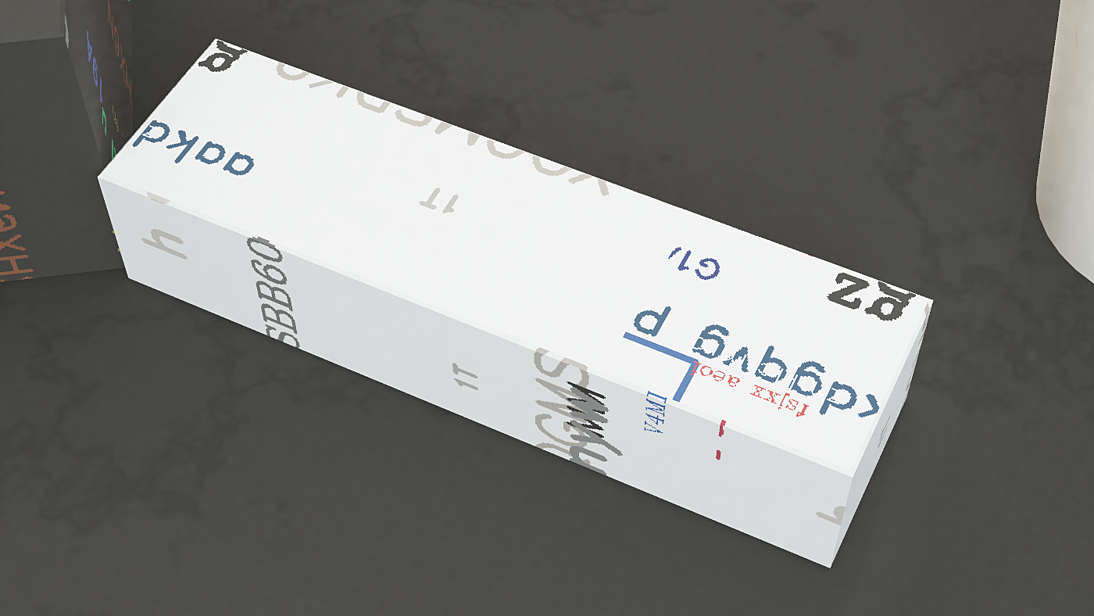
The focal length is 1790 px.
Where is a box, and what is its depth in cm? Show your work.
Position in the image: (521, 294)
Edges: (451, 410), (553, 162)
Span in the image = sqrt((553 - 451)^2 + (410 - 162)^2) = 268 px
Physical span ≈ 5.9 cm
Distance = focal length * physical span / span in the image = 1790 * 5.9 / 268 = 39.4 cm
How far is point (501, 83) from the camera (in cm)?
46.1
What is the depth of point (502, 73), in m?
0.46
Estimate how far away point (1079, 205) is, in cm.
40.7
